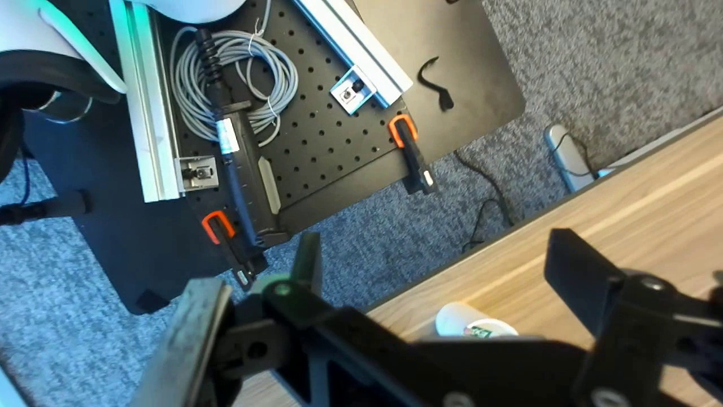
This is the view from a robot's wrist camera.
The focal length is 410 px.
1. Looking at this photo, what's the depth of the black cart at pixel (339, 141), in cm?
53.6cm.
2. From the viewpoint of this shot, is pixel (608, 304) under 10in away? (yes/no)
Yes.
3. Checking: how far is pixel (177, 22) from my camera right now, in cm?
50.3cm.
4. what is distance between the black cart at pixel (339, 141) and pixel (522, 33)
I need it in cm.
110.0cm.
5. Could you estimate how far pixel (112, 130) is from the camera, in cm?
51.5cm.
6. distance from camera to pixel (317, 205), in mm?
546mm.
